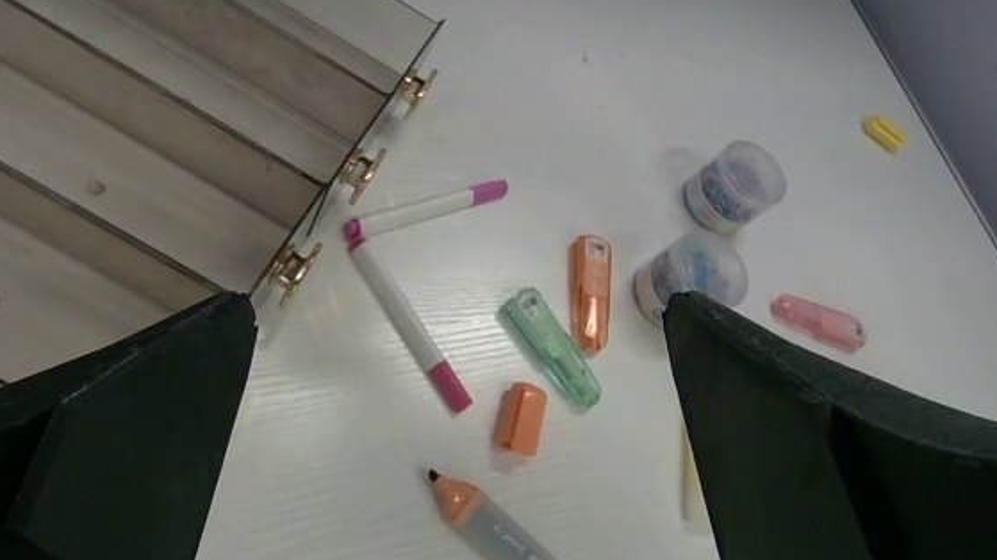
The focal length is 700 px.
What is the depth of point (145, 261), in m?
0.330
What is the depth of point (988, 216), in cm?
79.1
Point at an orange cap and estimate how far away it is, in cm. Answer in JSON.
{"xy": [525, 402], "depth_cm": 41.2}
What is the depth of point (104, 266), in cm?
35.1
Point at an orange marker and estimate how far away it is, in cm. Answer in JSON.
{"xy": [473, 514], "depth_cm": 37.2}
